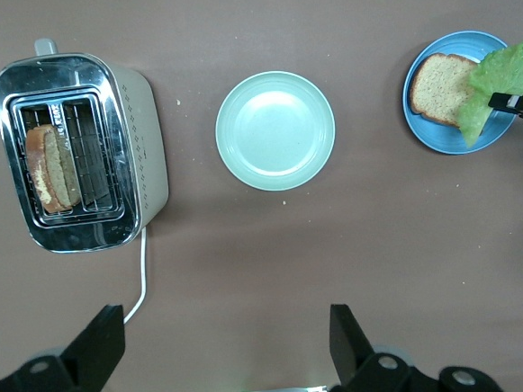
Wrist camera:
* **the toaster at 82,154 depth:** 0.460 metres.
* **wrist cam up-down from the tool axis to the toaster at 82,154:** 0.070 metres up.
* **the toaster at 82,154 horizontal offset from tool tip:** 0.213 metres to the left.
